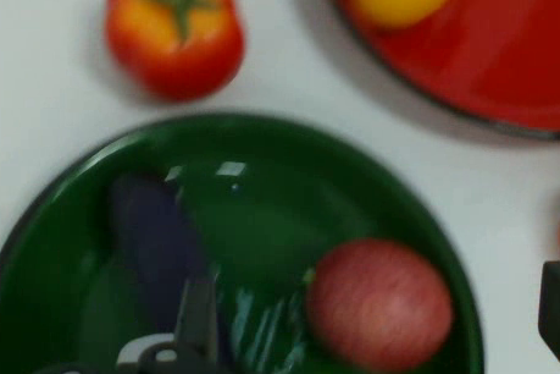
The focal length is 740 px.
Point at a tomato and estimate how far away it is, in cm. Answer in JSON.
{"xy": [173, 25], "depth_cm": 35.6}
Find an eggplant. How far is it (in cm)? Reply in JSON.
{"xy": [157, 242], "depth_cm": 32.5}
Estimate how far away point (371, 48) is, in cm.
39.2
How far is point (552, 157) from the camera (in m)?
0.414
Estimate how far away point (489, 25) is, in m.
0.434
